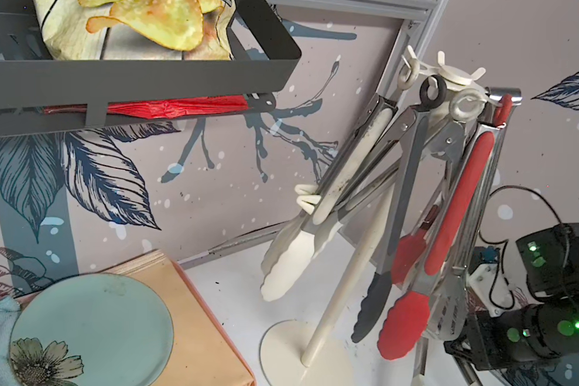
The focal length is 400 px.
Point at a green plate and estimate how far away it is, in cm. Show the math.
Position in the image: (93, 330)
Endpoints: (10, 342), (172, 342)
Size in the image = 172 − 10 = 162 px
Actual size ≈ 19.6 cm
Depth = focal length × actual size ÷ size in the image = 400 × 19.6 ÷ 162 = 48.4 cm
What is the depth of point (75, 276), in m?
0.597
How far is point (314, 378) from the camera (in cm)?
56.2
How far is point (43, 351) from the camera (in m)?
0.493
